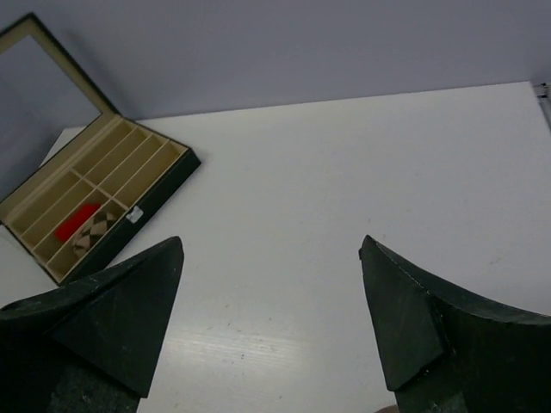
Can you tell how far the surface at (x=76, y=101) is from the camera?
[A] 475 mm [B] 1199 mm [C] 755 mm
[C] 755 mm
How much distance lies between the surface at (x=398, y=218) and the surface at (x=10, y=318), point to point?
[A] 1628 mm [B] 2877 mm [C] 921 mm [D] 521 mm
[D] 521 mm
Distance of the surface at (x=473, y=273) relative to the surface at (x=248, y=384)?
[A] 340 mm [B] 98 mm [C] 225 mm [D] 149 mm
[A] 340 mm
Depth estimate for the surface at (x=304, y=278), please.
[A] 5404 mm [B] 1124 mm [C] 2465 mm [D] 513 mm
[D] 513 mm
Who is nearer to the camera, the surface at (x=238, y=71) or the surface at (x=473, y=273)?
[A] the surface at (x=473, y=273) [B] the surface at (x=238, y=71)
[A] the surface at (x=473, y=273)
